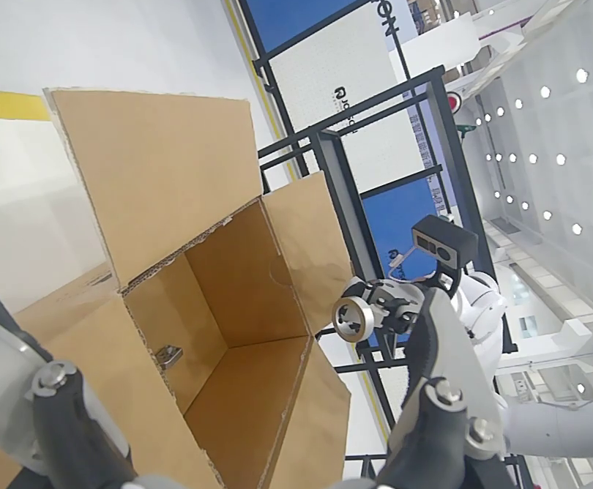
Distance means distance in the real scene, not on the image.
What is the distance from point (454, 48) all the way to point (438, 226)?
188.06 inches

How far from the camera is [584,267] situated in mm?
5208

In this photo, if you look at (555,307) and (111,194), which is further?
(555,307)

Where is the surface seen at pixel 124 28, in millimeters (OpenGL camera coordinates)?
(-822, 1039, -1651)

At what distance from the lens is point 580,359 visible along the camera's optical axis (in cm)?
453.1

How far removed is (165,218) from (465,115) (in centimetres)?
677.9

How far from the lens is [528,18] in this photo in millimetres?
4363

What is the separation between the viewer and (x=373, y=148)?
3.02 metres

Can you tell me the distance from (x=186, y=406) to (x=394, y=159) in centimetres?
285.8

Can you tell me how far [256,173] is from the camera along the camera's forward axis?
44.5 centimetres

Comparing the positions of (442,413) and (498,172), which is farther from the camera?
(498,172)

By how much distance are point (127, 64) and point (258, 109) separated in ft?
4.82

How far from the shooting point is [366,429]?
2960 millimetres

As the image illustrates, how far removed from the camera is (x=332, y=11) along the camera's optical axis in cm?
293.5

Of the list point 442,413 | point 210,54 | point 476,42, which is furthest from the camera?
point 476,42

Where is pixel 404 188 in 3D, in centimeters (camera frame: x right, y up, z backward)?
(87.2, 45.0, -300.9)

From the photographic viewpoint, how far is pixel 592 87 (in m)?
4.43
